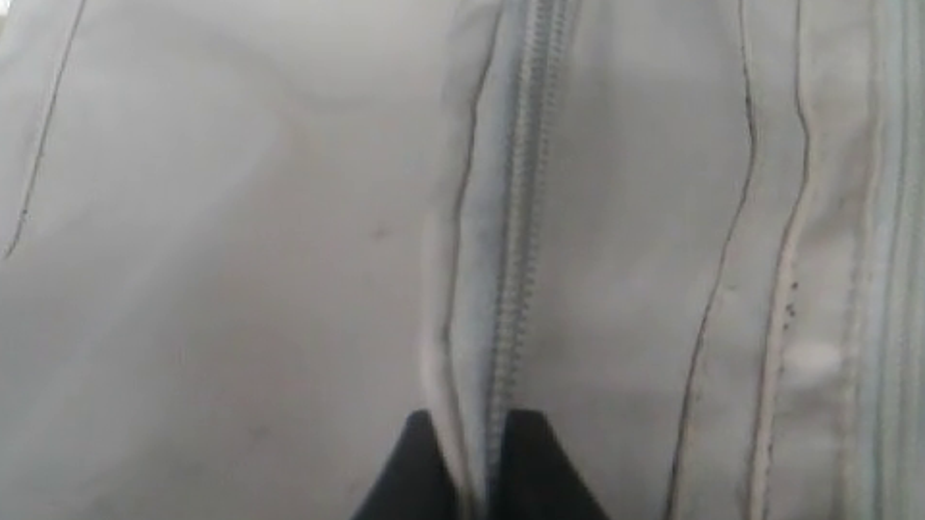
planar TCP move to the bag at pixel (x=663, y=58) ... Right by 4 cm, up by 4 cm.
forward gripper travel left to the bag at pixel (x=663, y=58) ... 9 cm.
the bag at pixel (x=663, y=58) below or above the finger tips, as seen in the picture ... Above.
